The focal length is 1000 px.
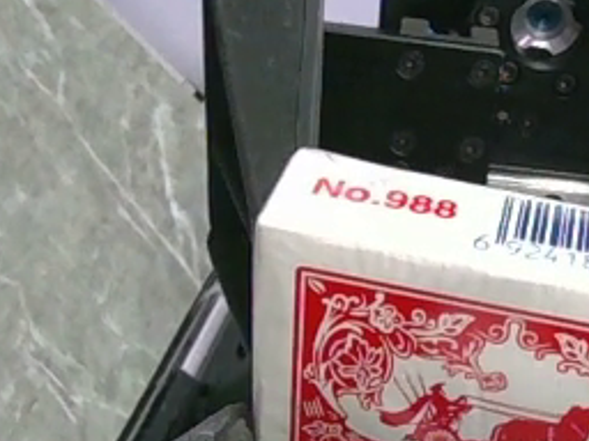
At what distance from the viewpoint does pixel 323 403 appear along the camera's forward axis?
0.428ft

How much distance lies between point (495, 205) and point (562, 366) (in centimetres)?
2.2

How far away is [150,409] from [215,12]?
16.41 inches

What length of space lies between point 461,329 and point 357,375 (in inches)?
0.62

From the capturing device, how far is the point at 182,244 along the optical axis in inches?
26.03

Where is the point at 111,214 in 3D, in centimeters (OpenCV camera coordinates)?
(-10.3, -0.2, 63.2)

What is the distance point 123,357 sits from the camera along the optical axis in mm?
578

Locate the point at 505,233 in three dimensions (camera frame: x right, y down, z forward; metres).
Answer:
(0.026, 0.001, 0.119)

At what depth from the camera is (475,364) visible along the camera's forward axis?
0.397ft

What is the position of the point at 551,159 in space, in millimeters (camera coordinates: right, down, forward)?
(59, -14, 224)

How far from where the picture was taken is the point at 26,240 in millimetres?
577

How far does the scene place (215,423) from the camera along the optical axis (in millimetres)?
139

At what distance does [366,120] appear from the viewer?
0.22 meters

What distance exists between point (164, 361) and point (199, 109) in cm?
22.1

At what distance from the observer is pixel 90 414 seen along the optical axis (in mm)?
542

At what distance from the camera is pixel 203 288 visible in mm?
653

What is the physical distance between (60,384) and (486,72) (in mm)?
382
